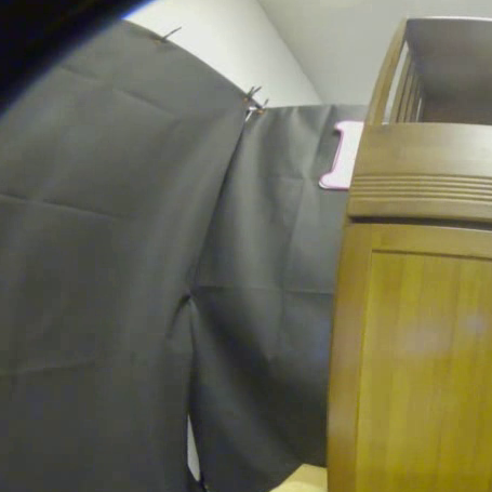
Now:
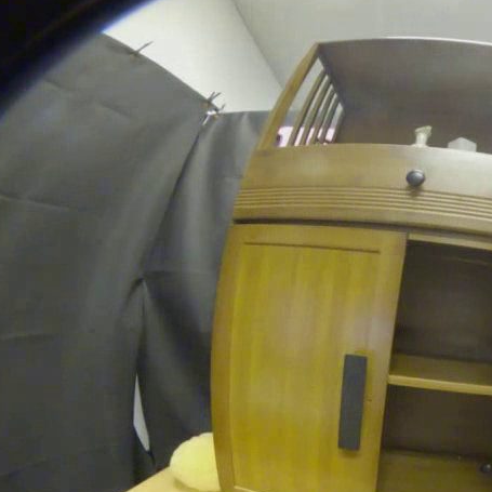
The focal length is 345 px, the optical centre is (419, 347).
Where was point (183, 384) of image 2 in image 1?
[248, 420]
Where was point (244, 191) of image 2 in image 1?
[365, 184]
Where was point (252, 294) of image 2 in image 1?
[395, 322]
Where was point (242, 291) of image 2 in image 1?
[378, 317]
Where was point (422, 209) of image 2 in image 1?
out of view
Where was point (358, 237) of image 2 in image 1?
out of view
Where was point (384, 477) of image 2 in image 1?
out of view
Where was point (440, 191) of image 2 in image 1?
out of view
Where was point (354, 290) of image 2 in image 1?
out of view
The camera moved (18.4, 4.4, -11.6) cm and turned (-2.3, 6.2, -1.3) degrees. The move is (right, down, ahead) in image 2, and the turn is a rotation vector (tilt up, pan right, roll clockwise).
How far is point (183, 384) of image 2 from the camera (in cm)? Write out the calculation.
In image 1: (248, 420)
Lens distortion: too large to triangulate
Estimated depth ≈ 95.9 cm
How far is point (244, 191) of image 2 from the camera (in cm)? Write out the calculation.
In image 1: (365, 184)
Lens distortion: too large to triangulate
Estimated depth ≈ 45.4 cm
